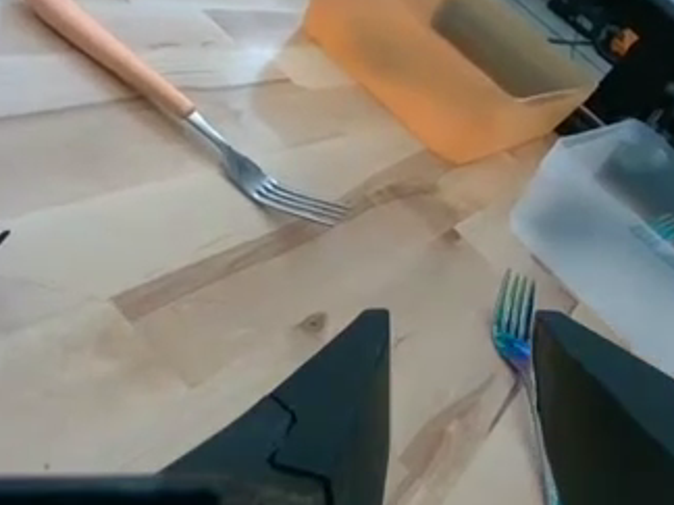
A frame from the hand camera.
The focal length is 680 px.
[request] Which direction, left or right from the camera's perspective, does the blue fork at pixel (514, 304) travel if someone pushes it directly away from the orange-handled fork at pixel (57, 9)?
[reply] right
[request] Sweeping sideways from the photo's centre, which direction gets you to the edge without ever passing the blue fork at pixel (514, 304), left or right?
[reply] left
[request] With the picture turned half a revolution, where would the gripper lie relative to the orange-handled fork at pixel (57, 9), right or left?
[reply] left
